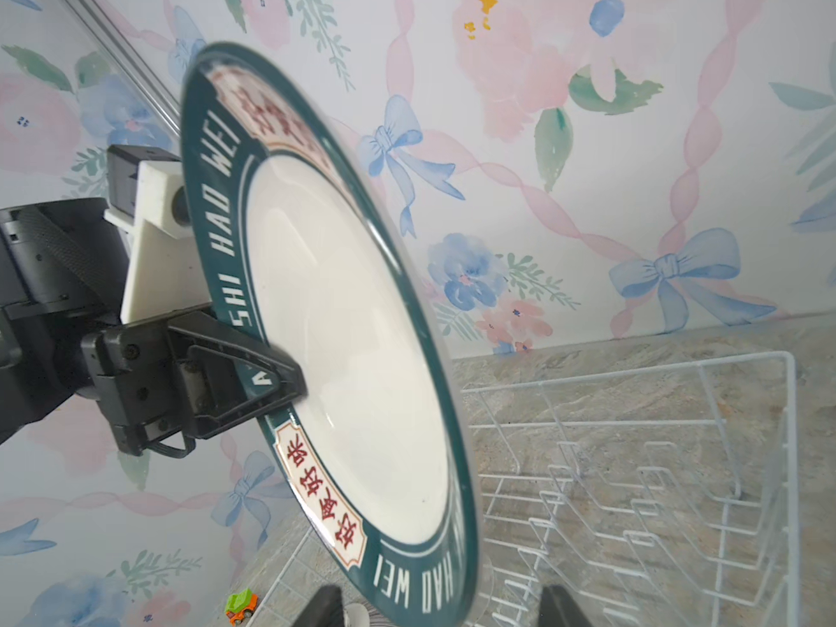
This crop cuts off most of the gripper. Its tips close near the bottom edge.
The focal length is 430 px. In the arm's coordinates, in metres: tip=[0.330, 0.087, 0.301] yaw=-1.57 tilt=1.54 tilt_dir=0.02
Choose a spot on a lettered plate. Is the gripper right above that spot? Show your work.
Lettered plate: pixel (304, 264)
Spot straight below the gripper: below the image
Error right in the image ≈ -0.022 m
Error up in the image ≈ 0.113 m
Image right, in the arm's axes = (cos(yaw), sin(yaw)) = (cos(-1.57), sin(-1.57)) = (0.001, -1.000)
Image up, in the arm's axes = (-sin(yaw), cos(yaw)) = (1.000, 0.001)
Move = error right * image right + error up * image up = -0.022 * (0.001, -1.000) + 0.113 * (1.000, 0.001) = (0.113, 0.022) m
Target = tip + move = (0.330, 0.087) + (0.113, 0.022) = (0.443, 0.109) m
Length of the move = sqrt(0.113^2 + 0.022^2) = 0.115 m
Lined up (within 0.02 m)? 0.115 >= 0.02, so no
